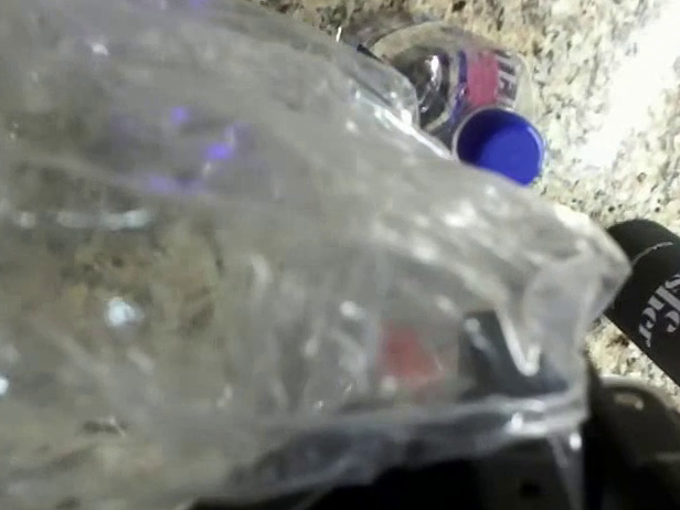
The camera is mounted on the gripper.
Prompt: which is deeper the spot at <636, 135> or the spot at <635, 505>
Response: The spot at <636, 135>

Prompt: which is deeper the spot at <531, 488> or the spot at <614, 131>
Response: The spot at <614, 131>

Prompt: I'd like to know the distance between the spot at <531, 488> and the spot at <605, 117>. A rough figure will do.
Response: 44 cm

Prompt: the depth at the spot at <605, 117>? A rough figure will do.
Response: 50 cm

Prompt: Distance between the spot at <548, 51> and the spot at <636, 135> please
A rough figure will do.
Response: 9 cm

